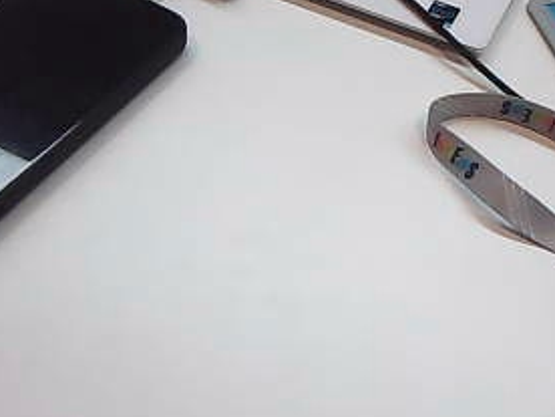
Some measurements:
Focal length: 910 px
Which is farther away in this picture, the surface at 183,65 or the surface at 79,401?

the surface at 183,65

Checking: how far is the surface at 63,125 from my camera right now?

38 cm

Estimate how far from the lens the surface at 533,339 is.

33 cm

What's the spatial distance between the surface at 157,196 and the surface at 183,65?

8 cm

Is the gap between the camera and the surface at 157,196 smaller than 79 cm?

yes

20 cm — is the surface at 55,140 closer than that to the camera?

no

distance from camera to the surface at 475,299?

34 cm

